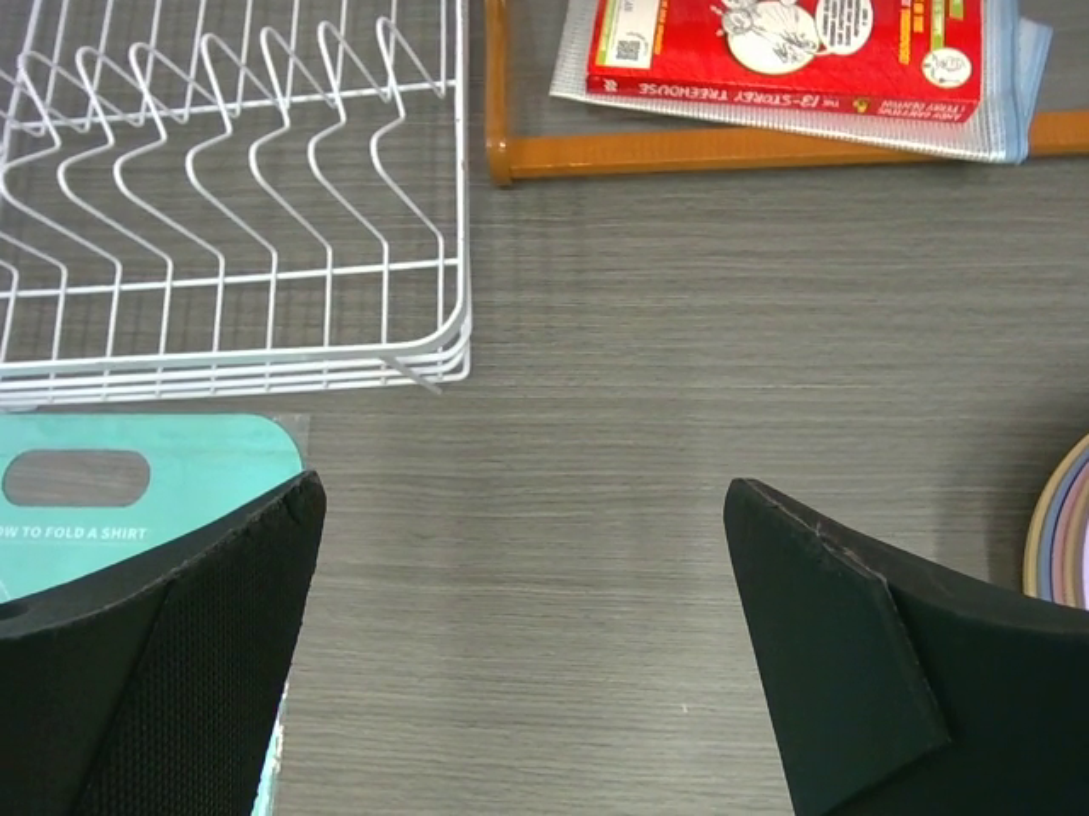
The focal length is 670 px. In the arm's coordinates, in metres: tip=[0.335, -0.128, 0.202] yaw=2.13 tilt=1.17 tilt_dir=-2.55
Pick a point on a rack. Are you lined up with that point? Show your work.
Rack: at (519, 157)
Where the gripper would land if lowered straight down: (562, 559)
Offset right in the picture ~ -0.020 m
Offset up in the picture ~ 0.208 m
Picture right, in the arm's axes = (cos(yaw), sin(yaw)) = (cos(2.13), sin(2.13)) = (-0.531, 0.848)
Picture up, in the arm's axes = (-sin(yaw), cos(yaw)) = (-0.848, -0.531)
Move = offset right * picture right + offset up * picture up = -0.020 * (-0.531, 0.848) + 0.208 * (-0.848, -0.531) = (-0.166, -0.127) m
Target = tip + move = (0.335, -0.128) + (-0.166, -0.127) = (0.169, -0.255) m
Distance to move = sqrt((-0.166)**2 + (-0.127)**2) = 0.209 m
Lined up (within 0.02 m)? 0.209 >= 0.02, so no
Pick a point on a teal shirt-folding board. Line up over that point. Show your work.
Teal shirt-folding board: at (213, 463)
Where the gripper would land if lowered straight down: (562, 559)
Offset right in the picture ~ -0.183 m
Offset up in the picture ~ 0.051 m
Picture right, in the arm's axes = (cos(yaw), sin(yaw)) = (cos(2.13), sin(2.13)) = (-0.531, 0.848)
Picture up, in the arm's axes = (-sin(yaw), cos(yaw)) = (-0.848, -0.531)
Move = offset right * picture right + offset up * picture up = -0.183 * (-0.531, 0.848) + 0.051 * (-0.848, -0.531) = (0.054, -0.182) m
Target = tip + move = (0.335, -0.128) + (0.054, -0.182) = (0.389, -0.310) m
Distance to move = sqrt(0.054**2 + (-0.182)**2) = 0.190 m
Lined up to begin with (within 0.02 m)? 0.190 >= 0.02, so no
